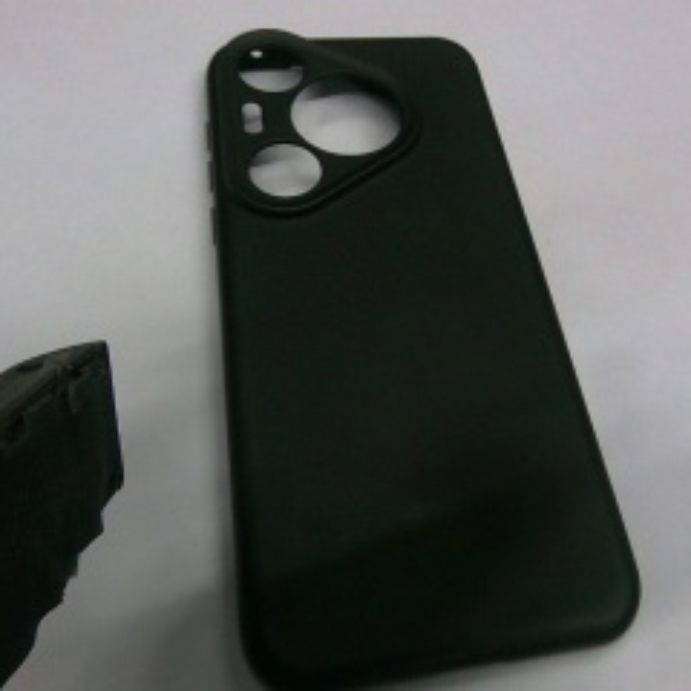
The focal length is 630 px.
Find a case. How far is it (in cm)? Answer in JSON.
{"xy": [404, 358], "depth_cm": 13.6}
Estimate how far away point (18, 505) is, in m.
0.068
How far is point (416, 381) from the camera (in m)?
0.134
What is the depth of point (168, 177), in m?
0.163
